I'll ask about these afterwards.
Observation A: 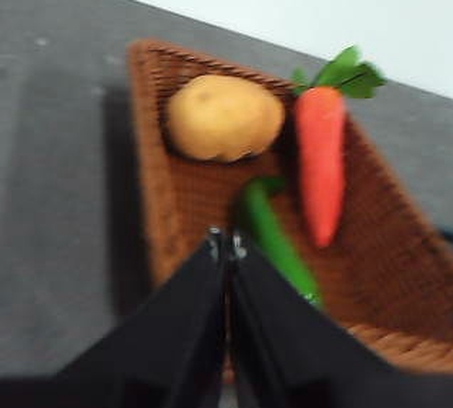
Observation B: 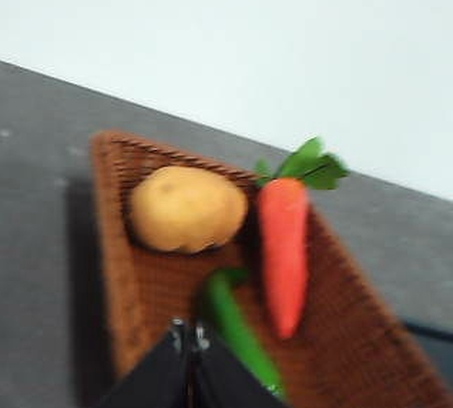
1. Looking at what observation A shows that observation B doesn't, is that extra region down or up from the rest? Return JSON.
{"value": "down"}
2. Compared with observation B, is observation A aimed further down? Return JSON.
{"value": "yes"}
